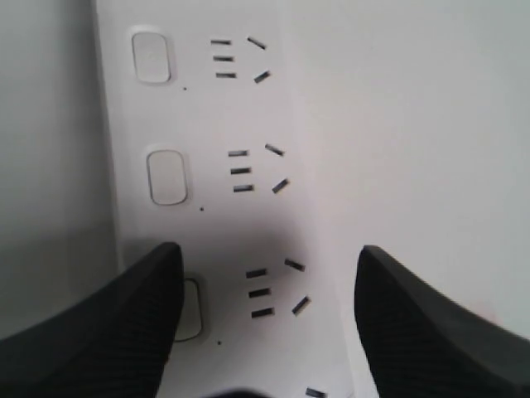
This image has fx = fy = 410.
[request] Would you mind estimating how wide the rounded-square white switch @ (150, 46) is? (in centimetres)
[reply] 1.1 centimetres
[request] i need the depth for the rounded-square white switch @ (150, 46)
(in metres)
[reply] 0.131 metres
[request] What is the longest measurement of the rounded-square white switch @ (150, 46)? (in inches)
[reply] 0.7 inches
